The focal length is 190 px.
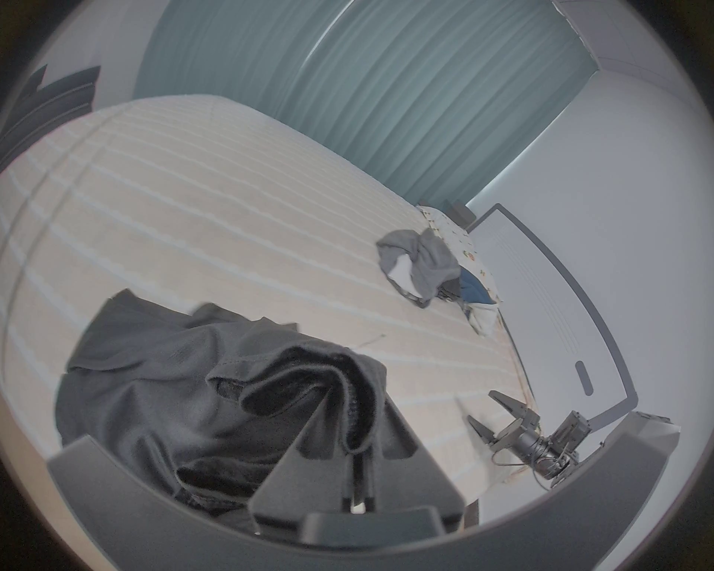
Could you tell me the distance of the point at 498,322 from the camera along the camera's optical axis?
0.849 m

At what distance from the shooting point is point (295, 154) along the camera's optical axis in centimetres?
65.3

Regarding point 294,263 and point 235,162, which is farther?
point 235,162

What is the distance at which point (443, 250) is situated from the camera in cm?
48.9

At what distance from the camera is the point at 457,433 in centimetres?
29.3

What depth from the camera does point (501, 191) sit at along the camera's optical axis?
3.956 ft

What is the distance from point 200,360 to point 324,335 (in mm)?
165

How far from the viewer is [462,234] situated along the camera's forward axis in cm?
115.0

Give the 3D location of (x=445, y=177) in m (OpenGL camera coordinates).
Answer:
(0.735, 0.893, -1.379)

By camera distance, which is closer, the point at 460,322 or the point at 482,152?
the point at 460,322

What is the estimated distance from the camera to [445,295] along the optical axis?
1.915ft

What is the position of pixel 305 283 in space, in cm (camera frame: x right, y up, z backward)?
(-8.4, 0.4, -30.9)

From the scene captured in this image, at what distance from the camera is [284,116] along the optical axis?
41.64 inches

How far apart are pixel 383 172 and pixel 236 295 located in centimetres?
151.6

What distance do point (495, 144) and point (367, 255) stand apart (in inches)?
63.71

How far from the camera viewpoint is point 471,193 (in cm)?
145.9

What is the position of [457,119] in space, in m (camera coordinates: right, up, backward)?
(0.730, 1.204, -1.019)

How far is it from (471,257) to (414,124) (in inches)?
41.20

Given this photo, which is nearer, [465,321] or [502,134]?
[465,321]

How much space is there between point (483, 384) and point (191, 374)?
0.631 m

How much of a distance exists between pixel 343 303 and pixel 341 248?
150mm

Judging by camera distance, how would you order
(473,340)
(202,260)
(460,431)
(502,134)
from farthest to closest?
1. (502,134)
2. (473,340)
3. (460,431)
4. (202,260)

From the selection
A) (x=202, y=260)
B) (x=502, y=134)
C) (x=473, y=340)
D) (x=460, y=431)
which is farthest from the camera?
(x=502, y=134)
